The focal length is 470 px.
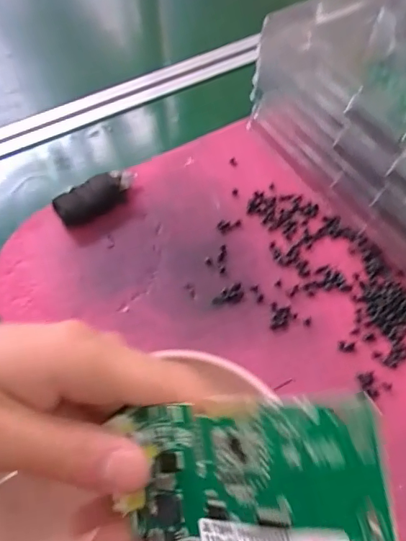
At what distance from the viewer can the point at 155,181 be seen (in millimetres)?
414

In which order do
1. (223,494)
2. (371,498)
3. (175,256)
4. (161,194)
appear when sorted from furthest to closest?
(161,194) → (175,256) → (223,494) → (371,498)

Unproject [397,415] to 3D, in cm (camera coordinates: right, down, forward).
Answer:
(12.0, 9.0, 29.2)

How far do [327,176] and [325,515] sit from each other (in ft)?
1.00

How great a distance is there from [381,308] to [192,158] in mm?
206

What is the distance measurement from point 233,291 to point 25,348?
0.21m

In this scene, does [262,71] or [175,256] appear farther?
[262,71]

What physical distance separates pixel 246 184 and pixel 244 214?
3.1cm

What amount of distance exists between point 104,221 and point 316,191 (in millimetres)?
173

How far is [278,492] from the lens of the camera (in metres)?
0.13

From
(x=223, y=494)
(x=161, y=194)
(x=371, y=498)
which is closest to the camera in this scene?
(x=371, y=498)

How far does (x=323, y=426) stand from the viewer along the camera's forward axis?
12.1cm

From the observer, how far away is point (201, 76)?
51.8 centimetres

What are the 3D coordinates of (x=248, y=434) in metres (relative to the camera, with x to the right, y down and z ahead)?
(0.013, 0.047, 0.133)

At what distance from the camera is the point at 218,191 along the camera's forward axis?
15.86 inches

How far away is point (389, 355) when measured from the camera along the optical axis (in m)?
0.31

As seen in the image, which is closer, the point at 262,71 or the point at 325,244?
the point at 325,244

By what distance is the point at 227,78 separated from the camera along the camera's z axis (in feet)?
1.70

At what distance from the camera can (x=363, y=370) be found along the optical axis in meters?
0.31

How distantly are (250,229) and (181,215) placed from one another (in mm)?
58

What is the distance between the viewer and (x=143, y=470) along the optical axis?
0.15 metres

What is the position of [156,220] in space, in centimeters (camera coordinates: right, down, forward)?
(-3.8, -4.0, 38.9)

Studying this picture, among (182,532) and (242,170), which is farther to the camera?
(242,170)
